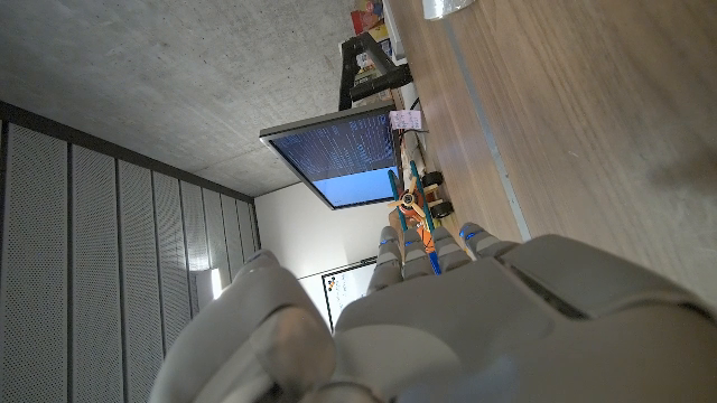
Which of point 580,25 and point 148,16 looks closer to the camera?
point 580,25

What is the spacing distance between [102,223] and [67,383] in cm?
65.4

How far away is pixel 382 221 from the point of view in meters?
2.333

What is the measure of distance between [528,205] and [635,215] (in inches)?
4.09

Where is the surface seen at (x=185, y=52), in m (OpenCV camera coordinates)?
(-0.726, -0.620, 1.034)

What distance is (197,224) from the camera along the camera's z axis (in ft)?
6.018

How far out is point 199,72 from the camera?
1132mm

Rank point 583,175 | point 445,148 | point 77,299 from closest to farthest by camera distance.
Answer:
point 583,175
point 445,148
point 77,299

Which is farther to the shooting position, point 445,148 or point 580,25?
point 445,148

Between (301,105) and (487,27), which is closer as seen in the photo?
(487,27)

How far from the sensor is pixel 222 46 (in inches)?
41.37

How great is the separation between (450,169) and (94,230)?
1.677 metres

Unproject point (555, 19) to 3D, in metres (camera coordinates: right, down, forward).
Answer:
(0.118, -0.108, 0.150)

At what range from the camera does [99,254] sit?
122.4 cm

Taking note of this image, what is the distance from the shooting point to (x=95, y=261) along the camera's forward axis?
1.205m

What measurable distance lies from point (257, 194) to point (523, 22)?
104.34 inches

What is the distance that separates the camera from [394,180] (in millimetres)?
835

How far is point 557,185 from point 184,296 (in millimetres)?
1980

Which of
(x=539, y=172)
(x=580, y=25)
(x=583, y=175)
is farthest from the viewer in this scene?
(x=539, y=172)

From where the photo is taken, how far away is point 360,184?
96.1 cm

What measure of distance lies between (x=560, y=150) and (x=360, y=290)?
6.543 feet

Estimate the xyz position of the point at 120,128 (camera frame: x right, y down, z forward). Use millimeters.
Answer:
(-1273, -420, 1320)

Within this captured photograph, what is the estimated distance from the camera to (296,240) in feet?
8.127
